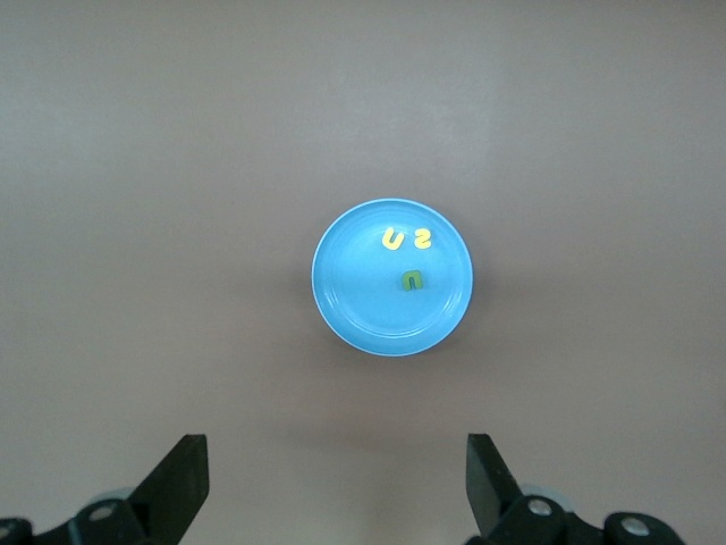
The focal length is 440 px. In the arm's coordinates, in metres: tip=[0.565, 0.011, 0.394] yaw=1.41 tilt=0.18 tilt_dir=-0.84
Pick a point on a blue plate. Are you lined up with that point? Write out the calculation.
Blue plate: at (391, 263)
Where the gripper would land: (394, 254)
Offset right in the image: about -0.003 m
Offset up in the image: about -0.013 m
Image right, in the arm's axes = (cos(yaw), sin(yaw)) = (cos(1.41), sin(1.41)) = (0.160, 0.987)
Image up, in the arm's axes = (-sin(yaw), cos(yaw)) = (-0.987, 0.160)
Move = offset right * image right + offset up * image up = -0.003 * (0.160, 0.987) + (-0.013) * (-0.987, 0.160) = (0.012, -0.005) m
New position = tip + move = (0.565, 0.011) + (0.012, -0.005) = (0.577, 0.006) m
Length of the move = sqrt(0.012^2 + (-0.005)^2) = 0.013 m
Lined up (within 0.02 m)? 0.013 < 0.02, so yes
